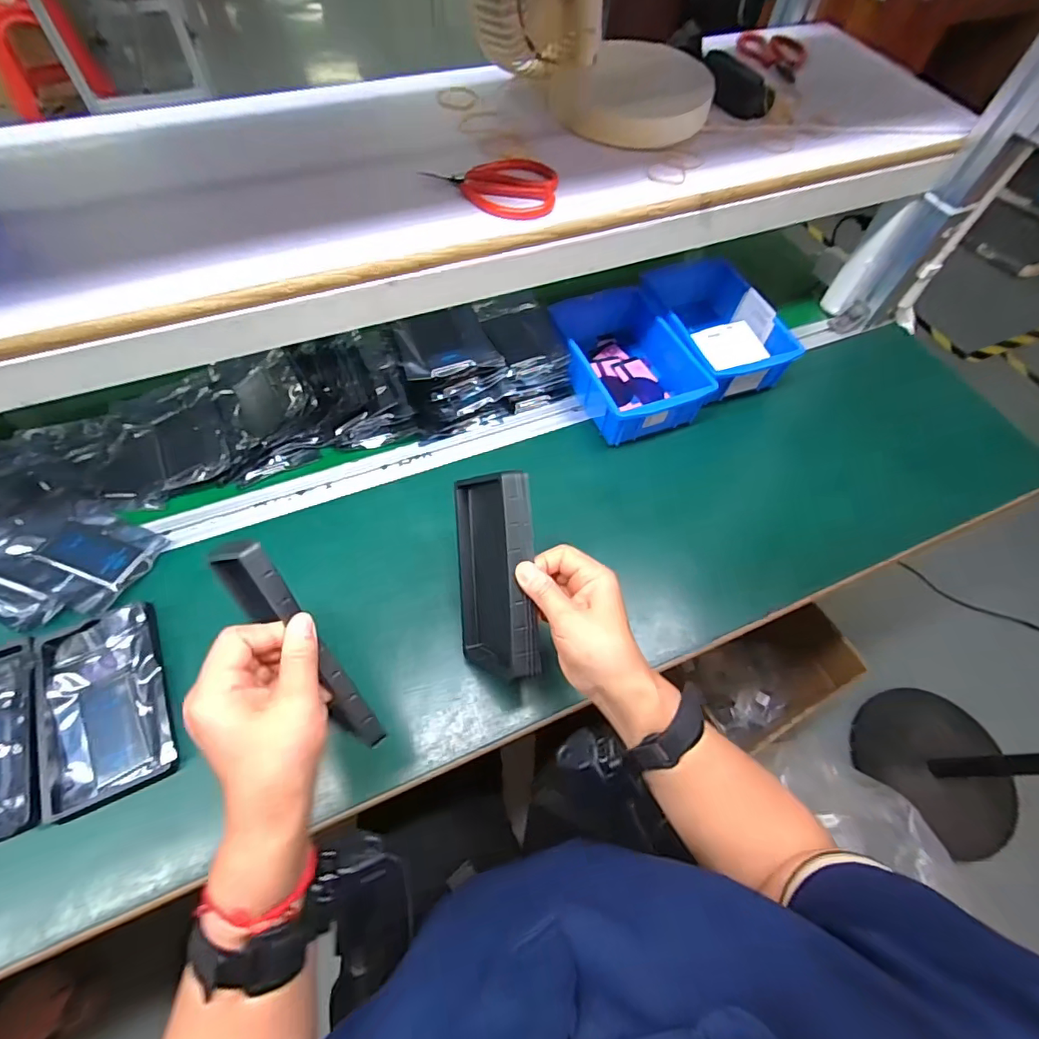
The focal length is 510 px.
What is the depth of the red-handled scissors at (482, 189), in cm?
45.7
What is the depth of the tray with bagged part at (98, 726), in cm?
43.5
